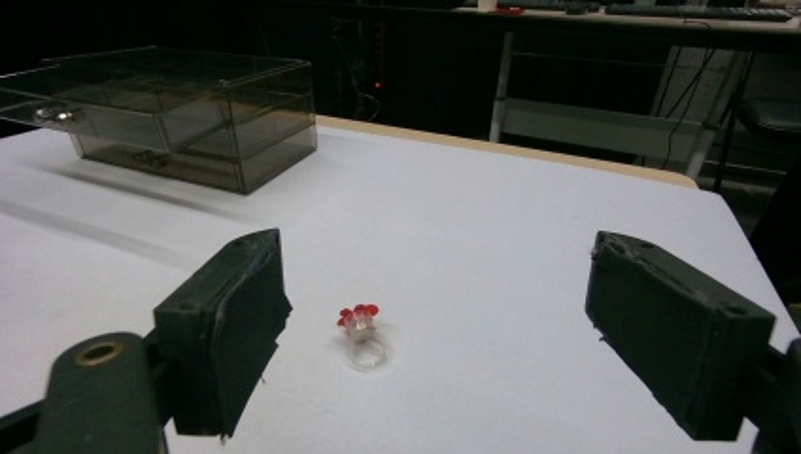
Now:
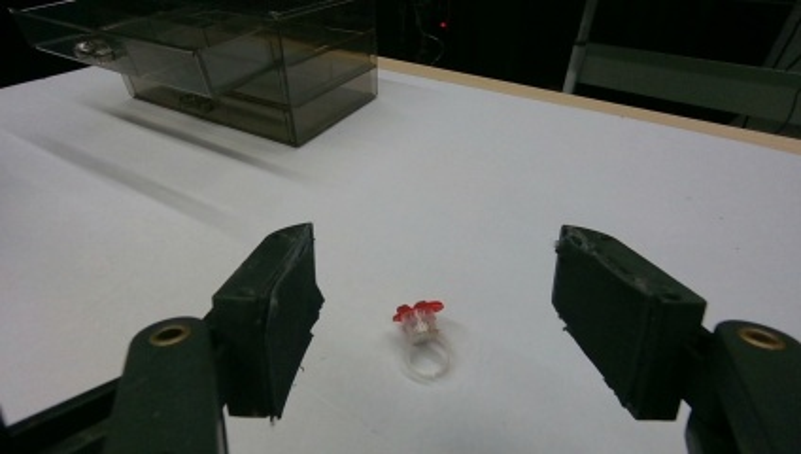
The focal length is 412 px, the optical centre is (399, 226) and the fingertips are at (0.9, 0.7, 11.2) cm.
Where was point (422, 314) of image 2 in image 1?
[361, 316]
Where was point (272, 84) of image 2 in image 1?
[222, 141]
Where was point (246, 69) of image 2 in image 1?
[199, 128]
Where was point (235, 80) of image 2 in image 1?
[190, 138]
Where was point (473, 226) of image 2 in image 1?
[404, 249]
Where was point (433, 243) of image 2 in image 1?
[369, 264]
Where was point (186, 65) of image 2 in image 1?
[145, 126]
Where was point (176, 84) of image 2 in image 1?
[136, 142]
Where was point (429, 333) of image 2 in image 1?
[368, 331]
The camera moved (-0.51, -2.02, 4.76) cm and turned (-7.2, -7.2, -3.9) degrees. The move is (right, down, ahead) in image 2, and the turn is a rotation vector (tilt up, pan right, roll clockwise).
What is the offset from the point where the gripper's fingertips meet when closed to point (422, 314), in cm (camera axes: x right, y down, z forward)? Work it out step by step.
Same point in image 1: (361, 316)
Lens distortion: small
With the camera's turn undone = (361, 316) rotated by (7.2, 7.2, 3.9) degrees = (409, 262)
Disparity in y = 262 - 314 = -52 px
Pixels from centre = 262 - 226 = 36 px
Depth = (focal length * move down - pixels from centre * move ahead) / disparity = (412 * (-2.02) - 36 * 4.76) / (-52) = (-832.24 - 171.36) / (-52) = -1003.6 / (-52) = 19.3 cm
Right of the camera = (x - centre x) * depth / focal length = (422 - 399) * 19.3 / 412 = 1.1 cm
Down from the camera = (y - centre y) * depth / focal length = (314 - 226) * 19.3 / 412 = 4.1 cm
Offset = (right, down, depth) - fingertips = (1.1, 4.1, 19.3) - (0.9, 0.7, 11.2) = (0.2, 3.4, 8.1) cm
Is that point where the fingertips would close? no
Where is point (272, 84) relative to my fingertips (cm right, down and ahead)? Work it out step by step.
Same point in image 1: (222, 141)
Lens distortion: small
With the camera's turn undone = (222, 141) rotated by (7.2, 7.2, 3.9) degrees = (283, 80)
Disparity in x = 283 - 272 = 11 px
Pixels from centre = 283 - 399 = -116 px
Depth = (focal length * move right - pixels from centre * move ahead) / disparity = (412 * (-0.51) - (-116) * 4.76) / 11 = (-210.12 - (-552.16)) / 11 = 342.04 / 11 = 31.1 cm
Right of the camera = (x - centre x) * depth / focal length = (272 - 399) * 31.1 / 412 = -9.6 cm
Down from the camera = (y - centre y) * depth / focal length = (84 - 226) * 31.1 / 412 = -10.7 cm
Offset = (right, down, depth) - fingertips = (-9.6, -10.7, 31.1) - (0.9, 0.7, 11.2) = (-10.5, -11.4, 19.9) cm
Is that point where the fingertips would close? no
